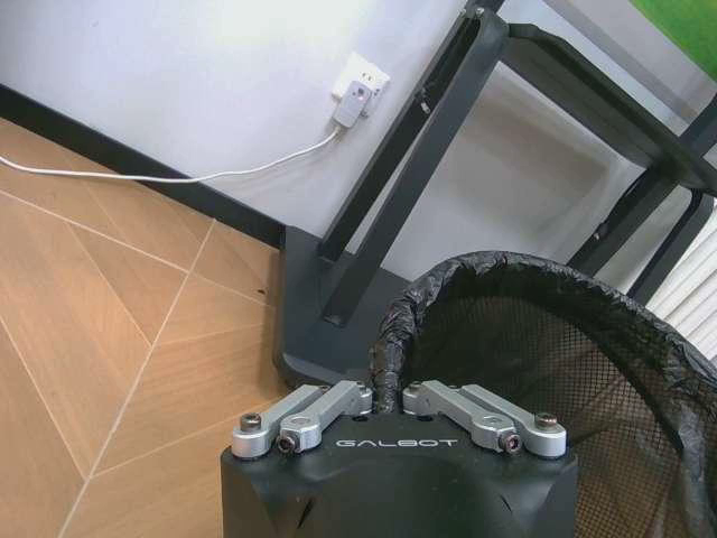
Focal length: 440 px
In this picture, how far from the camera is the wall socket at pixel (360, 86)?
[1] 3682 millimeters
[2] 831 millimeters
[3] 1749 millimeters
-> 2
I want the one farther from the camera, the point at (121, 127) or the point at (538, 214).
[1] the point at (538, 214)
[2] the point at (121, 127)
-> 1
Under 300 millimeters from the camera, the point at (517, 42)?
[1] No
[2] Yes
-> 1
Of the point at (281, 337) and the point at (269, 177), is the latter farther from the camera?
[1] Yes
[2] No
-> 1
What is the Euclidean distance between the wall socket at pixel (360, 86) and the point at (576, 124)?
[1] 972 millimeters
[2] 474 millimeters
-> 2
What is the true 3D distance from the point at (42, 85) to the point at (269, 177)?
[1] 824 millimeters
[2] 441 millimeters
[3] 1539 millimeters
-> 2
